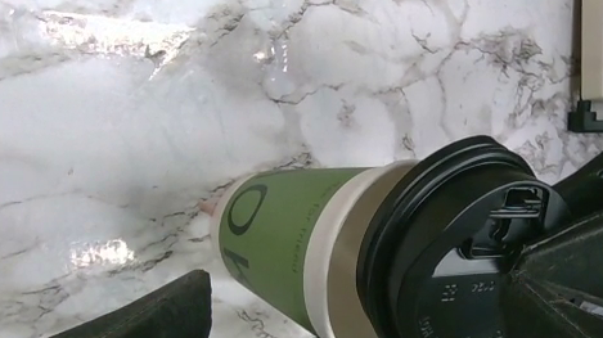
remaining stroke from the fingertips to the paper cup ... 42 millimetres
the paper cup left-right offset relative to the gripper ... 28 millimetres left
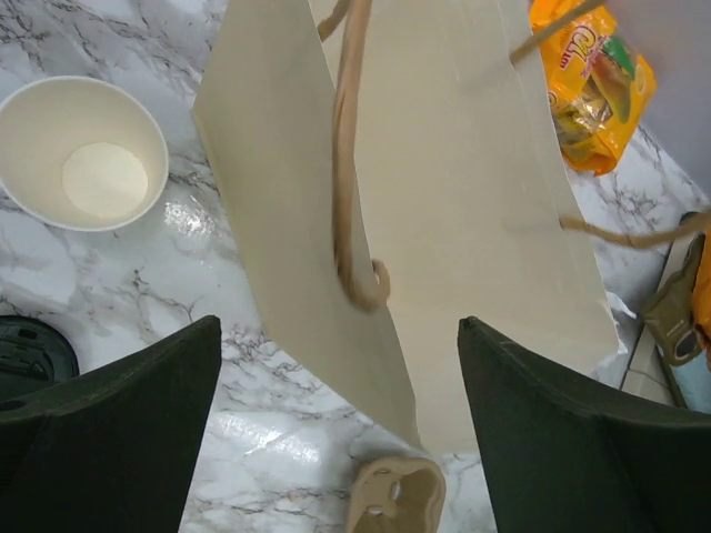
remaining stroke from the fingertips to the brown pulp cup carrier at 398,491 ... 37 millimetres
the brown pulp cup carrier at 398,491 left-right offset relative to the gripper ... 49 millimetres right
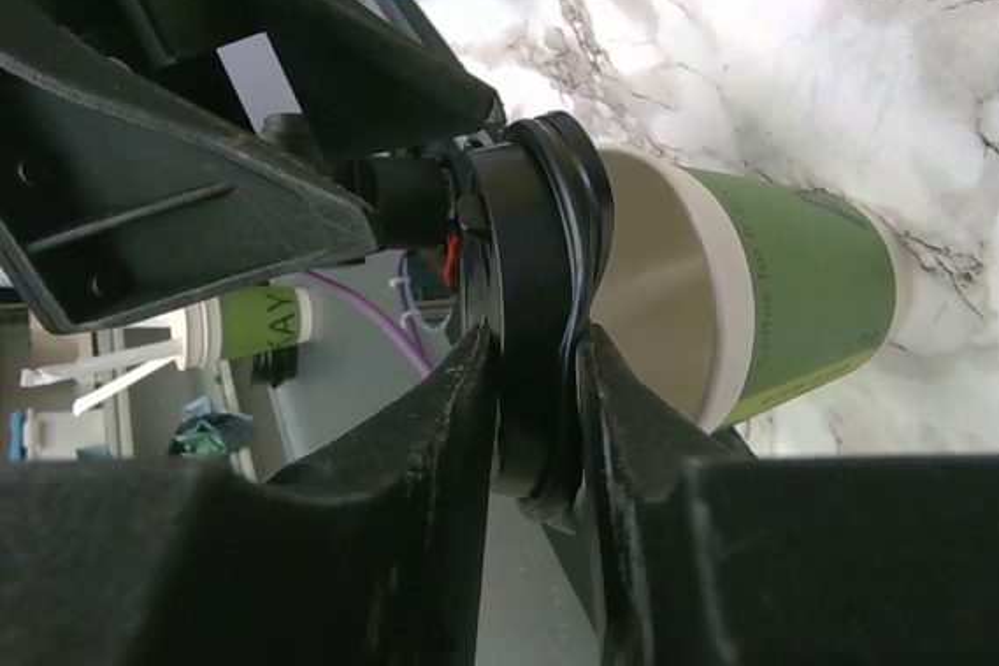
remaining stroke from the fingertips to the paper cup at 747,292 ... 14 millimetres
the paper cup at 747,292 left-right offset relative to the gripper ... 48 millimetres right
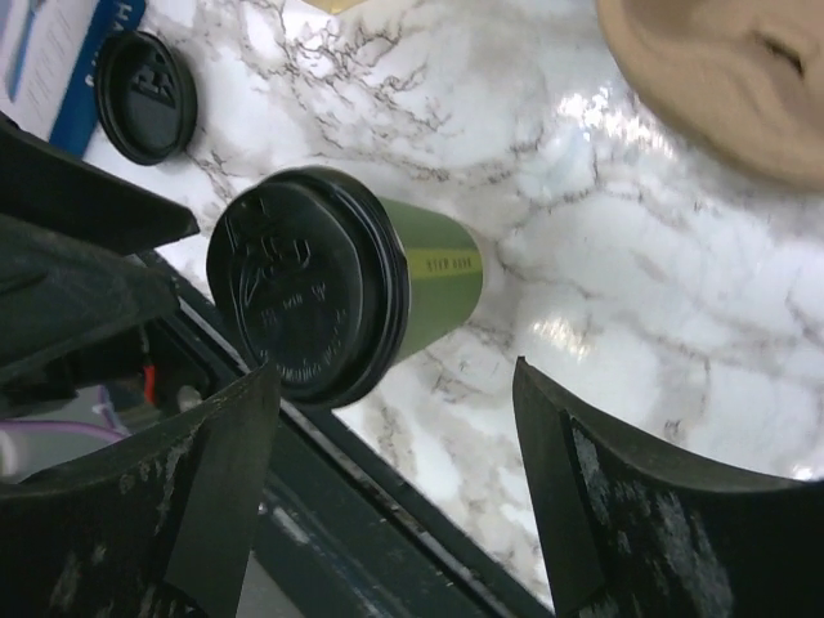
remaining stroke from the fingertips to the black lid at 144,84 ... 293 millimetres
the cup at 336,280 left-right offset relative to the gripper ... 20 millimetres left
